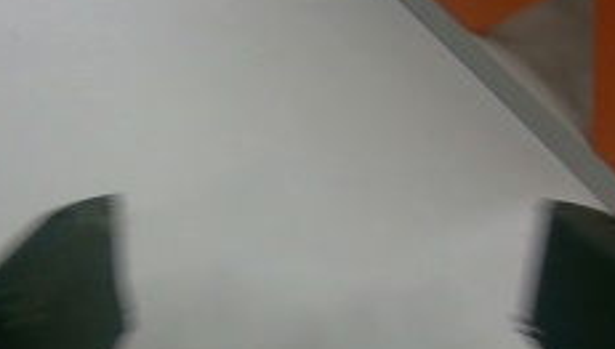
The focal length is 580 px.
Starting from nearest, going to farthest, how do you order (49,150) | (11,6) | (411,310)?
(411,310) → (49,150) → (11,6)

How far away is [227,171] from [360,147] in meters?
0.05

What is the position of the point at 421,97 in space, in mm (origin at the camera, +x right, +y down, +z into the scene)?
(45, -30, 235)

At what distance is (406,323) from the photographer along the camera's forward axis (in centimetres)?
16.1

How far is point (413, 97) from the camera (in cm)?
23.4

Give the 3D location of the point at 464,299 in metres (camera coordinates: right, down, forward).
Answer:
(0.046, 0.037, 0.169)

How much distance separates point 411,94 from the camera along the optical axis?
0.773ft

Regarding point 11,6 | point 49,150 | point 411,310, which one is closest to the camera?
point 411,310

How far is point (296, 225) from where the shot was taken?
0.18 meters

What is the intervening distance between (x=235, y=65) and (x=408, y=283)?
11.3 cm

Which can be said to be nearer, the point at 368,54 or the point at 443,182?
the point at 443,182

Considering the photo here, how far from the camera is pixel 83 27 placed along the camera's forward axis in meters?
0.23

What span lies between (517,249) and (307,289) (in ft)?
0.23

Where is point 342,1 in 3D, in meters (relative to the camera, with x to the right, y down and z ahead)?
(0.016, -0.081, 0.278)

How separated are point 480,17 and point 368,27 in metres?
0.05

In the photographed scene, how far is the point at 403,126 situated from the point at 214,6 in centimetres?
10.2

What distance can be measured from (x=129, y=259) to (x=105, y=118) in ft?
0.20

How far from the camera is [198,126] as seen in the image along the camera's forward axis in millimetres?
203

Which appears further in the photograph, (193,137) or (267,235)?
(193,137)

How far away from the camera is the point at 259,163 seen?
0.20 m

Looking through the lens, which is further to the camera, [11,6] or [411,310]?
[11,6]

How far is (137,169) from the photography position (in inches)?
7.28

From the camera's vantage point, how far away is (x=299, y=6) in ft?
0.88
